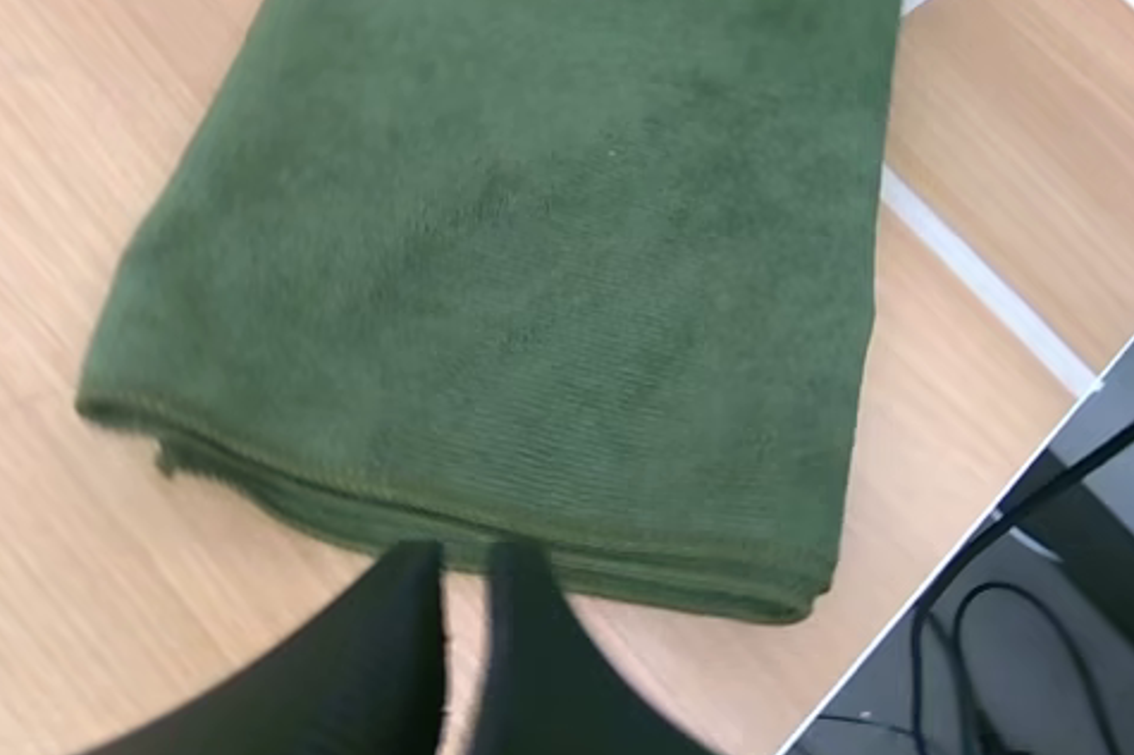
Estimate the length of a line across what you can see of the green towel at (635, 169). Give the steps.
Real size ≈ 20.3 cm
Opposite edges: (214, 106), (875, 205)
Size in the image = √((875 - 214)² + (205 - 106)²) = 668 px
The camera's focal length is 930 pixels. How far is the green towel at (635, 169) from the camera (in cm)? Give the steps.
Depth = focal length × real size / size in the image = 930 × 20.3 / 668 = 28.3 cm
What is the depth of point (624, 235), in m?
0.273
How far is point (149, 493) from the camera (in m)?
0.232
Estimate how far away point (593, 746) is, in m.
0.065
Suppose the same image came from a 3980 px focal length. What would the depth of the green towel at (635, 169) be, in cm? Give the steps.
Depth = focal length × real size / size in the image = 3980 × 20.3 / 668 = 120.9 cm
